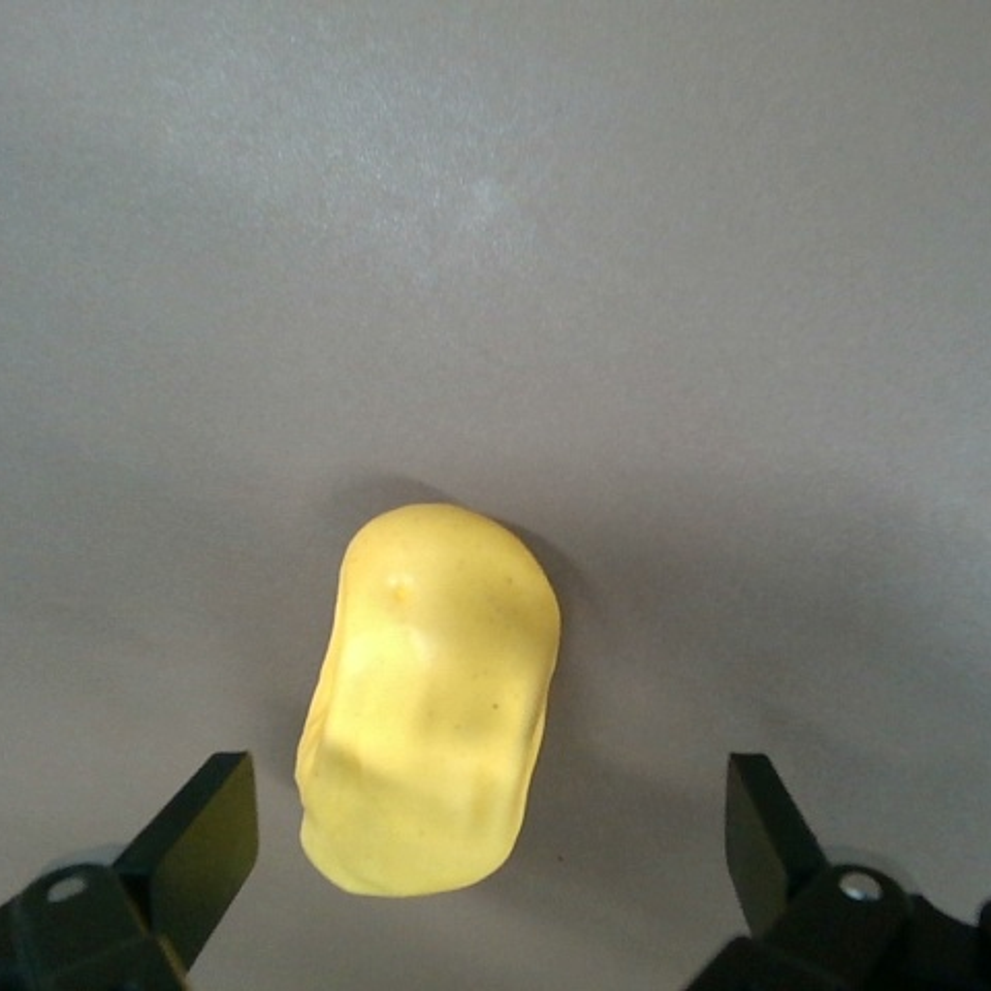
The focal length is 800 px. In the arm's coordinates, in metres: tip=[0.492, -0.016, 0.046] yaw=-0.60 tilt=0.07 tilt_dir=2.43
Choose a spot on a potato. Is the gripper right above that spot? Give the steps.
Potato: at (420, 744)
Where the gripper would land: (494, 802)
Gap right in the picture: about -0.015 m
Gap up in the picture: about 0.014 m
Picture right, in the arm's axes = (cos(yaw), sin(yaw)) = (cos(-0.60), sin(-0.60)) = (0.825, -0.565)
Picture up, in the arm's axes = (-sin(yaw), cos(yaw)) = (0.565, 0.825)
Move = gap right * picture right + gap up * picture up = -0.015 * (0.825, -0.565) + 0.014 * (0.565, 0.825) = (-0.004, 0.020) m
Target = tip + move = (0.492, -0.016) + (-0.004, 0.020) = (0.488, 0.004) m
Length of the move = sqrt((-0.004)^2 + 0.020^2) = 0.02040 m
Lined up (within 0.02 m)? 0.02040 >= 0.02, so no
